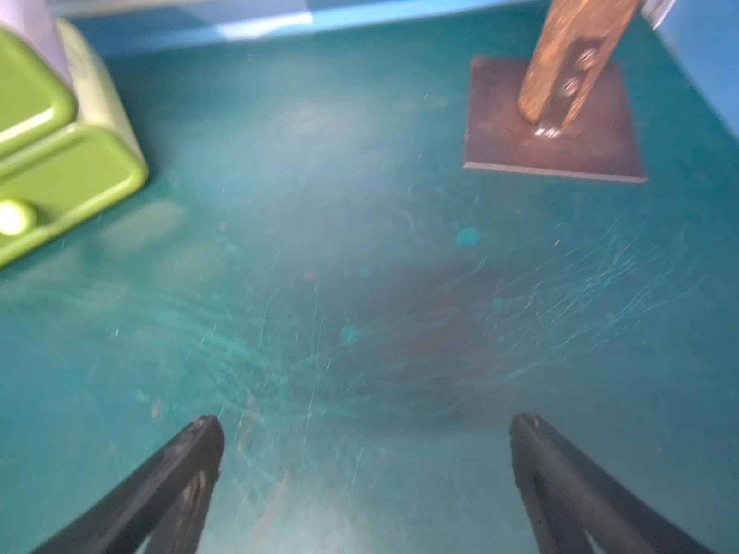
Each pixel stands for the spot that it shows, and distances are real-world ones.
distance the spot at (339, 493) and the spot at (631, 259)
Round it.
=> 26 centimetres.
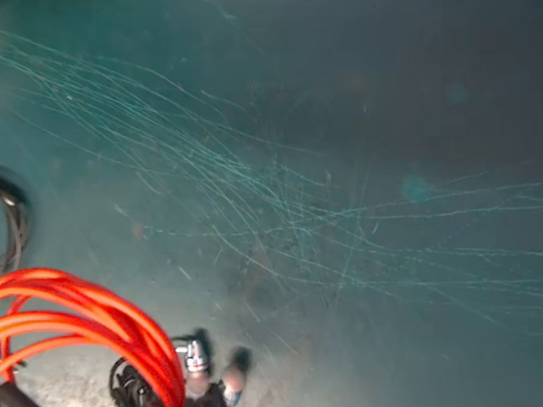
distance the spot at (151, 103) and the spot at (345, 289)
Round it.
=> 14 centimetres.
